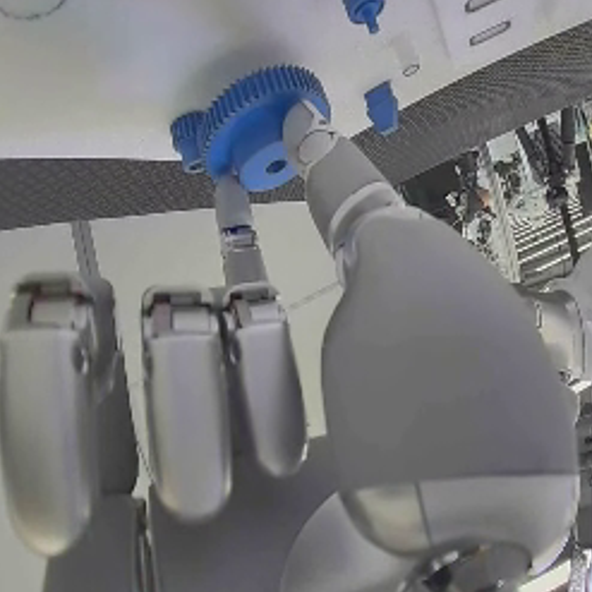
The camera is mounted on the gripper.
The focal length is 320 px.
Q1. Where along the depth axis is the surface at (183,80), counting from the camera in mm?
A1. 123 mm

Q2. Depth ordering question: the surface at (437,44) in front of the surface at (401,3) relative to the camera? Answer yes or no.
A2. no

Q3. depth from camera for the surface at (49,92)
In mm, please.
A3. 92 mm

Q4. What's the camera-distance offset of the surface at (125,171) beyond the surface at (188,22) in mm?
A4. 100 mm

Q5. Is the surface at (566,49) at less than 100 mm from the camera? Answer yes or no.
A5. no

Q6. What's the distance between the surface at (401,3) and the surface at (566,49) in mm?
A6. 228 mm

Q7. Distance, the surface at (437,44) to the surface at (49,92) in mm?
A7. 194 mm

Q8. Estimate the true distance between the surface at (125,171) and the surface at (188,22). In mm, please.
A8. 126 mm

